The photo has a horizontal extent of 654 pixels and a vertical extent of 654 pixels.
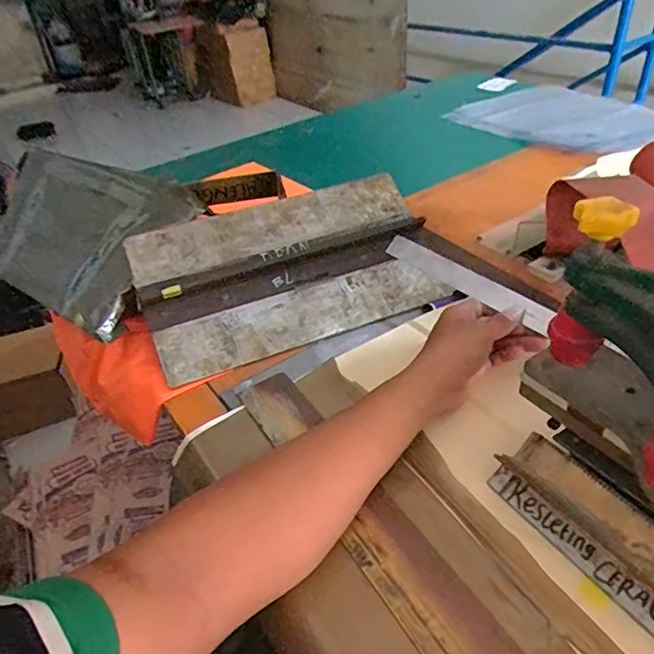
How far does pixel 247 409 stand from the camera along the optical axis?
0.560 metres

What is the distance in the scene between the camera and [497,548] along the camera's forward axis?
0.418 meters

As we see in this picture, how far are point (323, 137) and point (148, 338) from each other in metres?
0.860

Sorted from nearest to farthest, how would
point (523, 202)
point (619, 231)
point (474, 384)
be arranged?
point (619, 231), point (474, 384), point (523, 202)

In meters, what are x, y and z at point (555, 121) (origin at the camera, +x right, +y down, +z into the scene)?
(0.501, -0.450, 1.194)

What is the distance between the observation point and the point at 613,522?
1.267 feet

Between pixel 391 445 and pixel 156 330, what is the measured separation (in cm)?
31.6

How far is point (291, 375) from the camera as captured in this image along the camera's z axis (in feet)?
1.980

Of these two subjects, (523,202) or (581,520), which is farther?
(523,202)

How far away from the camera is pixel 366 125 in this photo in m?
1.376

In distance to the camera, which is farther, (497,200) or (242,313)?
(497,200)

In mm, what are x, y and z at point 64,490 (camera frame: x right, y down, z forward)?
(-584, 364, 1215)

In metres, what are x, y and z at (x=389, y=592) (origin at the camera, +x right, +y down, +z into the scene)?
(0.045, 0.193, 0.395)

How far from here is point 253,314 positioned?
638 mm

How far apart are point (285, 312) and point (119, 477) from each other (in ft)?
2.606

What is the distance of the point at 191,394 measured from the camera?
1.986 feet

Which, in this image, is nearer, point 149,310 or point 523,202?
point 149,310

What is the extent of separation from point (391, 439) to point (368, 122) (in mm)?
1101

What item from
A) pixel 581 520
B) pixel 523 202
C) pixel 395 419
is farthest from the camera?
pixel 523 202

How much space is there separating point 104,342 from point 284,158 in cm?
72.8

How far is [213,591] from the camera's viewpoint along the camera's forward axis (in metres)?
0.363

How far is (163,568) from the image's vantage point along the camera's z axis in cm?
35.7

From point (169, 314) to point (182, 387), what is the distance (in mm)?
88
